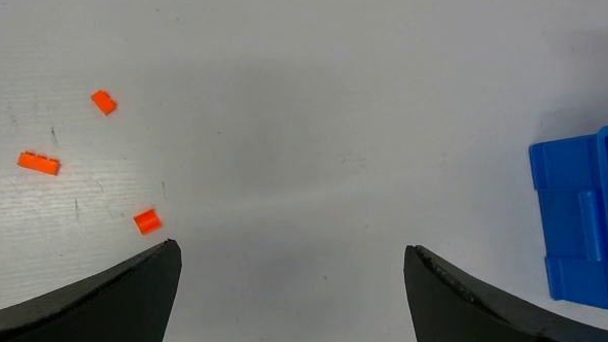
- Fingertips to the small orange lego at (x=31, y=160), what's the distance?
- ~0.241m
- Relative to my fingertips, how far to the side is the blue bin at (x=583, y=175)?
- 0.293m to the right
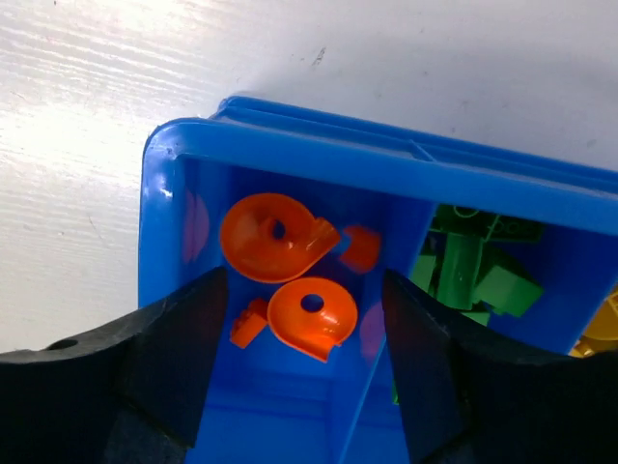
- Fingertips to the blue bin at (x=282, y=406), what's the distance?
- ~0.132m
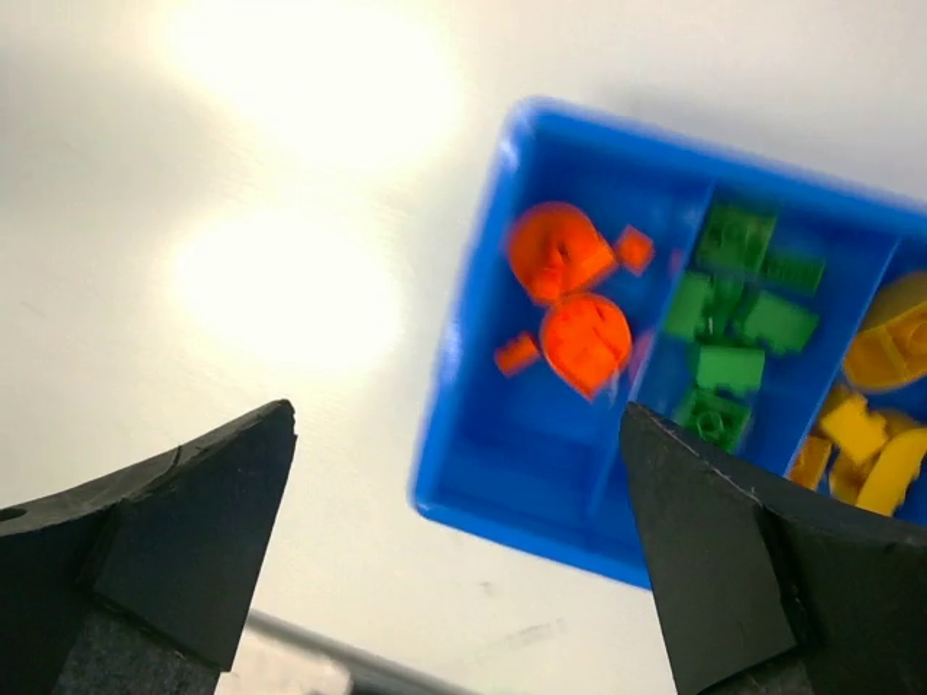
- Fingertips to the blue bin at (x=519, y=462), what's the distance?
- ~0.200m
